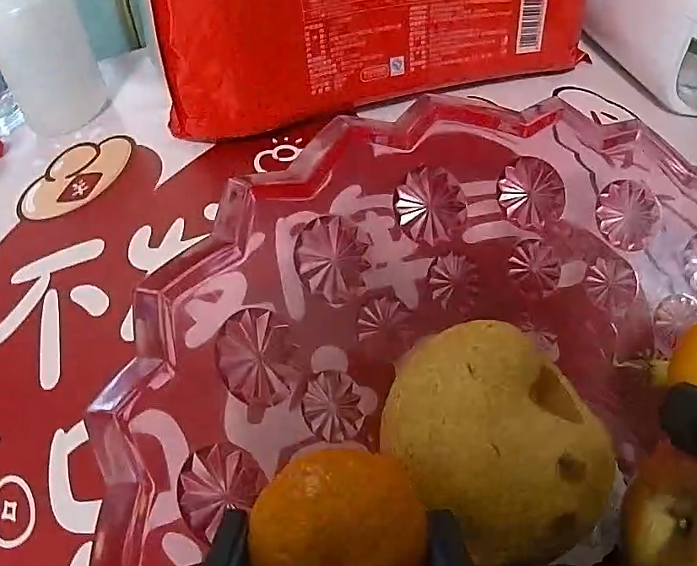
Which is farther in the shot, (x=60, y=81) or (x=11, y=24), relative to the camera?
(x=60, y=81)

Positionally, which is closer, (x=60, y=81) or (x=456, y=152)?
(x=456, y=152)

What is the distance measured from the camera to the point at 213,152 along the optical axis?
0.913 ft

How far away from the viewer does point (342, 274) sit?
0.175 metres

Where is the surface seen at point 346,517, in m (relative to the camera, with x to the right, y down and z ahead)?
(0.000, 0.046, 0.094)

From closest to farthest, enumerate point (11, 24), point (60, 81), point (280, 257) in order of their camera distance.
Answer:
point (280, 257)
point (11, 24)
point (60, 81)

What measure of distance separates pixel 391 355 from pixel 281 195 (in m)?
0.067

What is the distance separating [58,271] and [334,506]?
0.665ft

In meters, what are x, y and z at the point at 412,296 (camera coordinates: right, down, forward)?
(0.023, 0.005, 0.188)

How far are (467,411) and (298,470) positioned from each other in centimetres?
4.3

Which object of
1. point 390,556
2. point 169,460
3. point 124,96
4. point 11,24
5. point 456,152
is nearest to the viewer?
point 390,556

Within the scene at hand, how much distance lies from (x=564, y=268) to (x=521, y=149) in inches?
2.00

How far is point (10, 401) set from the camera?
188mm

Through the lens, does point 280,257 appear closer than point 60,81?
Yes

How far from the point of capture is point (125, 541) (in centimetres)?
9.6

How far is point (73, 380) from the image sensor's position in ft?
0.636

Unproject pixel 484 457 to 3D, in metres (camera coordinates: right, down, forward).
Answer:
(0.032, 0.039, 0.112)

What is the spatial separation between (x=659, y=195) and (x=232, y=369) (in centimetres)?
17.8

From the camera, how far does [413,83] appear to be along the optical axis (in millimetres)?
290

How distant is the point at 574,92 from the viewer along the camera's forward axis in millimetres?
326

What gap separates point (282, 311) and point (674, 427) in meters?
0.122

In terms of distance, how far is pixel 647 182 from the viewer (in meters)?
0.186

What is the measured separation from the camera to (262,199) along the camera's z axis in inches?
6.22
